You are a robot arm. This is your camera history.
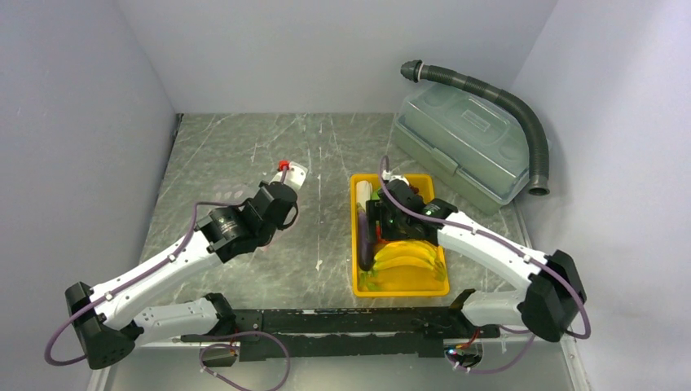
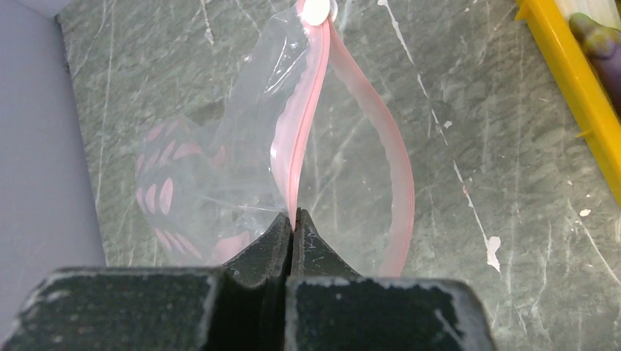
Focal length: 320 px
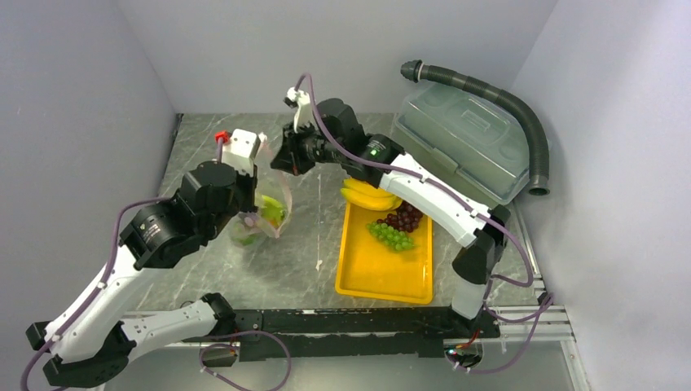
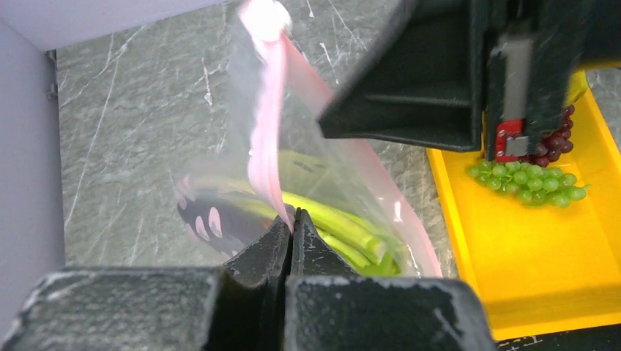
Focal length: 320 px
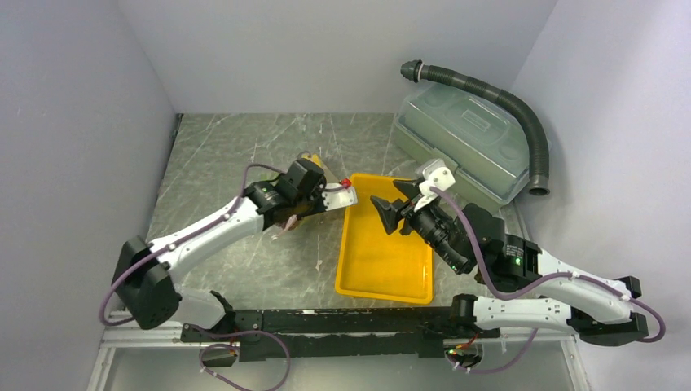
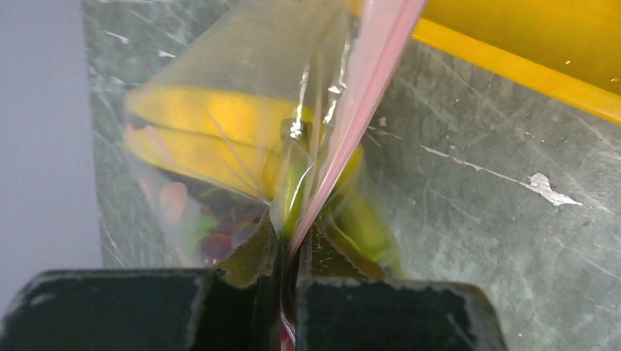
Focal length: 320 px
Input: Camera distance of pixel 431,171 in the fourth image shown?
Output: 0.498 m.
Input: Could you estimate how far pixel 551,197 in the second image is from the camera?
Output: 0.289 m.
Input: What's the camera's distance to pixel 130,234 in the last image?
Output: 0.538 m.
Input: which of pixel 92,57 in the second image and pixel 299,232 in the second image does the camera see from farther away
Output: Pixel 92,57 in the second image.
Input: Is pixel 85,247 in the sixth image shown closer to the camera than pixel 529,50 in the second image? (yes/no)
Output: No.
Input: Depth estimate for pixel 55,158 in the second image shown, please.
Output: 0.487 m.
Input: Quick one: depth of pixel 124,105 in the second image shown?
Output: 0.485 m.
